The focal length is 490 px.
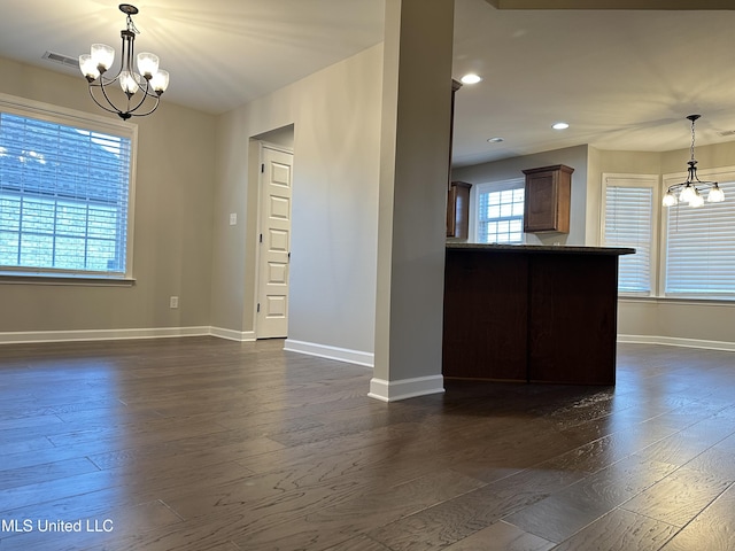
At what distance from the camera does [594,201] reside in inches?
243

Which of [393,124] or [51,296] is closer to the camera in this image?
[393,124]

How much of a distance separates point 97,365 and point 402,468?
8.59ft

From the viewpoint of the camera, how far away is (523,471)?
1.66 m

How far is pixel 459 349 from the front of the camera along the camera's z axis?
3385 millimetres

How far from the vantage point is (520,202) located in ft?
21.8

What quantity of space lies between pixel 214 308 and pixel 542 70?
4.01m

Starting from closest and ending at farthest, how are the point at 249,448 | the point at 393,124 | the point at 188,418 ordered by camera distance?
the point at 249,448, the point at 188,418, the point at 393,124

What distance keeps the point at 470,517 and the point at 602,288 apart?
8.12 feet

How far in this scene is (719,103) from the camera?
4598 millimetres

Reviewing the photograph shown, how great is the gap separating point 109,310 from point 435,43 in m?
3.90

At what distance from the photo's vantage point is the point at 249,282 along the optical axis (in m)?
5.10

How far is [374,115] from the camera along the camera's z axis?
375 centimetres

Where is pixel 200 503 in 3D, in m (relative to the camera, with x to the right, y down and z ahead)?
(-0.45, 0.62, 1.34)

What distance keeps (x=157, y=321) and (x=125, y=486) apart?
3982 millimetres

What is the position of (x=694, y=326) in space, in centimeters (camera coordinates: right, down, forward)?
(391, 61, 591)

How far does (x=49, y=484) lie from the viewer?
143cm

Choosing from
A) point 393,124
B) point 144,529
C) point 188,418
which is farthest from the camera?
point 393,124

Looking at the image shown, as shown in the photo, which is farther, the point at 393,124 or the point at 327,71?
the point at 327,71

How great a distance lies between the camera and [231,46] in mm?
3852

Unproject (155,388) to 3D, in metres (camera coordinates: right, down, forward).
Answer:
(-1.18, 0.63, 2.74)

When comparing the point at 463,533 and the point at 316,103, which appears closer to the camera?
the point at 463,533

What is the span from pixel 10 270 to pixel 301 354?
263 centimetres
